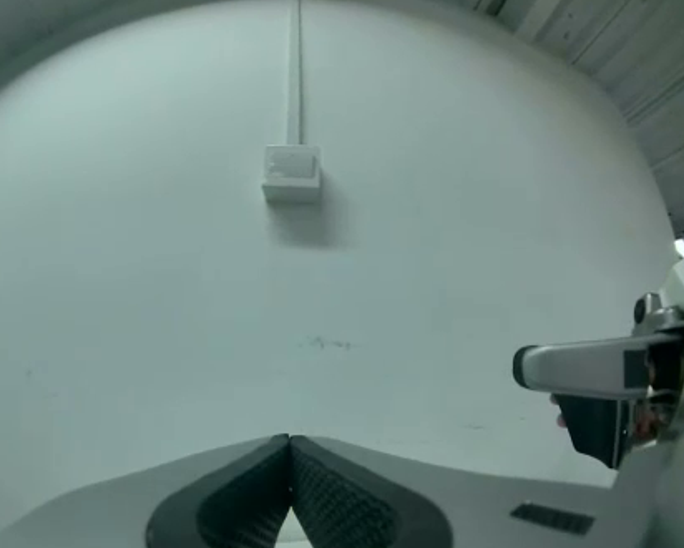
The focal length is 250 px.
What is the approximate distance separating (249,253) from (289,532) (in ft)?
1.471

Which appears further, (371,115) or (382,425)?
(371,115)

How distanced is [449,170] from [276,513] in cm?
56.3

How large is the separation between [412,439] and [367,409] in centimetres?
9.2

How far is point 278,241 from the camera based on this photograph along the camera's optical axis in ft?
1.249

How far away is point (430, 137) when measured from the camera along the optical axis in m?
0.502

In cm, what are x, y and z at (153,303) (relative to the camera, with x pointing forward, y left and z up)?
(31.8, 29.0, -3.9)

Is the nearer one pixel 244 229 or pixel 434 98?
pixel 244 229

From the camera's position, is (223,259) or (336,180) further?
(336,180)

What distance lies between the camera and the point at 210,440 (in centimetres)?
28.2

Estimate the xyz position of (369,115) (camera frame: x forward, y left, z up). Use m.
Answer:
(0.487, -0.065, 0.322)

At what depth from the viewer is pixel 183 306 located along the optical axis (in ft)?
1.071

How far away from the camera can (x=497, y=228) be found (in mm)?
474

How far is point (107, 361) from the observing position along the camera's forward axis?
0.907 feet

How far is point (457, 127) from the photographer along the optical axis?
530 millimetres

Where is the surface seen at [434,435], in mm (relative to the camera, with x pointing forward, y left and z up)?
(351, -157, -249)

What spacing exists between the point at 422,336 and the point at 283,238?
0.869 feet

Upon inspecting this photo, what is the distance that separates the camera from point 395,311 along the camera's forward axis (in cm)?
38.8

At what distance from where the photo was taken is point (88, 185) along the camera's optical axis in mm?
345

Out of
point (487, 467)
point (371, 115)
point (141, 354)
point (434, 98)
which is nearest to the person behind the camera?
point (141, 354)

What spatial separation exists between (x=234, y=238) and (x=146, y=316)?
18.9 centimetres

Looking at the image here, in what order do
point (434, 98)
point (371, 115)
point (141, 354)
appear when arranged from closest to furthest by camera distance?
1. point (141, 354)
2. point (371, 115)
3. point (434, 98)

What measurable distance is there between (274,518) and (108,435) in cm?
41.8
